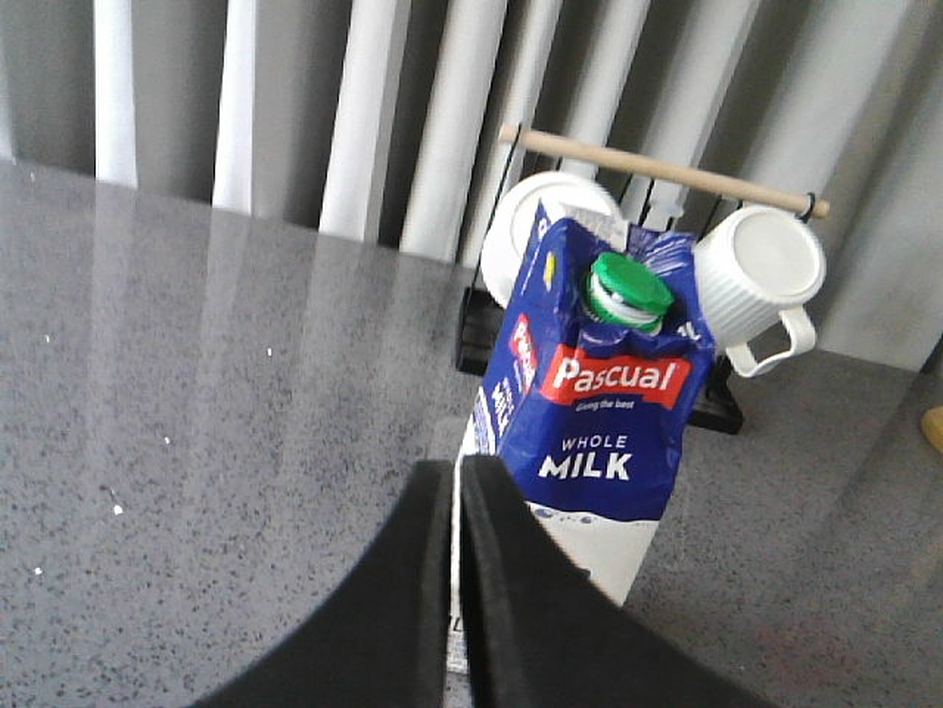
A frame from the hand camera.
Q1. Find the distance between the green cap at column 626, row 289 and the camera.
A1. The camera is 9.5 in from the green cap at column 626, row 289.

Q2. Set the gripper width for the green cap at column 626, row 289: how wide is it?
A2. Looks like 1.2 in.

